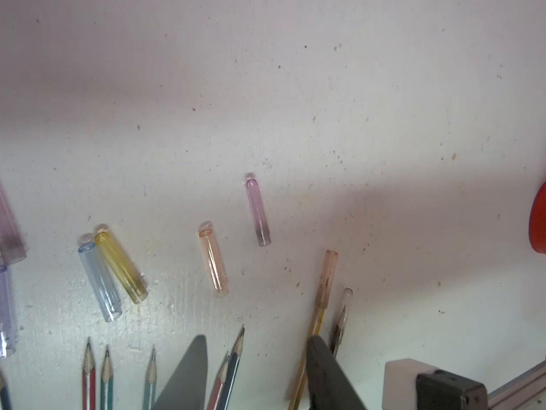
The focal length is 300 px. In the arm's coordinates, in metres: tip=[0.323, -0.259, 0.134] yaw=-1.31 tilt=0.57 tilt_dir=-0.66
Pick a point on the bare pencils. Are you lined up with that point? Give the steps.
Bare pencils: pixel (89, 395)
Where the gripper would land: (177, 244)
Offset right in the picture ≈ -0.058 m
Offset up in the picture ≈ -0.085 m
Picture right, in the arm's axes = (cos(yaw), sin(yaw)) = (cos(-1.31), sin(-1.31)) = (0.258, -0.966)
Picture up, in the arm's axes = (-sin(yaw), cos(yaw)) = (0.966, 0.258)
Move = offset right · picture right + offset up · picture up = -0.058 · (0.258, -0.966) + (-0.085) · (0.966, 0.258) = (-0.097, 0.034) m
New position = tip + move = (0.323, -0.259) + (-0.097, 0.034) = (0.226, -0.225) m
Length of the move = √((-0.097)² + 0.034²) = 0.103 m
Lined up (within 0.02 m)? 0.103 ≥ 0.02, so no
